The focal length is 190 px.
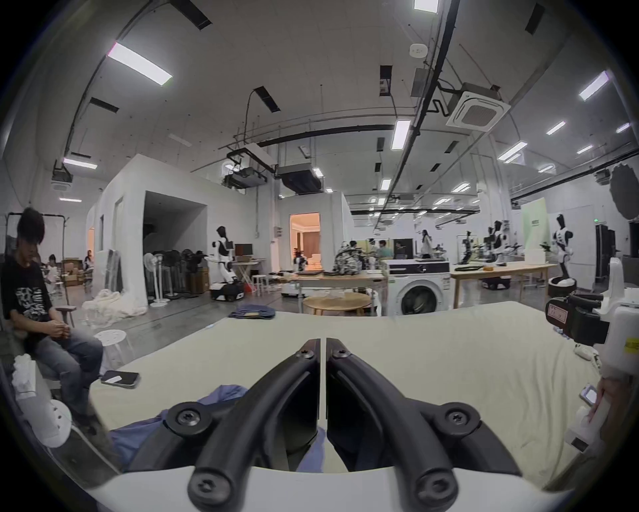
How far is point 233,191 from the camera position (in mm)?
5584

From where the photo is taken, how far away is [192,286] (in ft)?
13.23

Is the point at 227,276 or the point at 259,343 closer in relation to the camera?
the point at 259,343

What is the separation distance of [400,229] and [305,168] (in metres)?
5.06

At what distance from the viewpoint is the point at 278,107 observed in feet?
14.62

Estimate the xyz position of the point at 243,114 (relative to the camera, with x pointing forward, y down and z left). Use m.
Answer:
(4.545, -4.425, 2.384)

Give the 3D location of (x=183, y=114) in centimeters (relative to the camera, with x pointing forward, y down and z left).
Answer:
(374.5, -440.1, 423.4)

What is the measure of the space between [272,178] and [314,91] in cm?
334.4

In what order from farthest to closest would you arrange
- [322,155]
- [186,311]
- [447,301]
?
[322,155] → [186,311] → [447,301]

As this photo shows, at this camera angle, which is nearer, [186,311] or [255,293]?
[186,311]

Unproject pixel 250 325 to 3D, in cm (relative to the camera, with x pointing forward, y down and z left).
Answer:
(95.1, 37.5, 37.9)

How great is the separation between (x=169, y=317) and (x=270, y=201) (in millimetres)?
4971

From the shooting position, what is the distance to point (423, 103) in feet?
8.00

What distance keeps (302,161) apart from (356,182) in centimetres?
285.2

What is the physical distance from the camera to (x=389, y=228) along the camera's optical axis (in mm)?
8034

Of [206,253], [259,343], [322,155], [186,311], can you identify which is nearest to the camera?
[259,343]

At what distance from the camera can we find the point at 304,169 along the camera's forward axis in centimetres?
519.2

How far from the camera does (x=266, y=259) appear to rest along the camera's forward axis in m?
6.32

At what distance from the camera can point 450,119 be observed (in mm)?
2328

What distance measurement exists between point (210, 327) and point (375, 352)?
0.83m

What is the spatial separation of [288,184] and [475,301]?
5.97m

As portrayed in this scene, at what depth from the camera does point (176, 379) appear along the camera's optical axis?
16.35 inches
